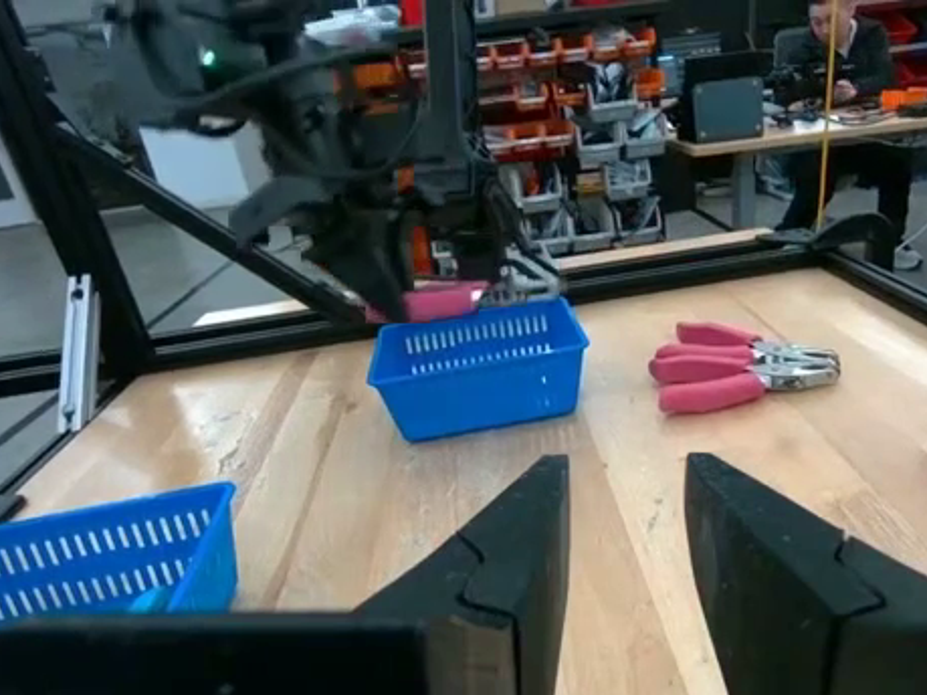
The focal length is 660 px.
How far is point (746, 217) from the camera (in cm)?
262.5
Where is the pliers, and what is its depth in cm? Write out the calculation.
Location: (724, 366)
Edge pixels: (651, 368), (839, 368)
Apparent span = 839 - 651 = 188 px
Actual span ~ 13.5 cm
Distance from the camera = focal length * actual span / apparent span = 660 * 13.5 / 188 = 47.4 cm
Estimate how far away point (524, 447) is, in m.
0.447
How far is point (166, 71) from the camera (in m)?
0.359
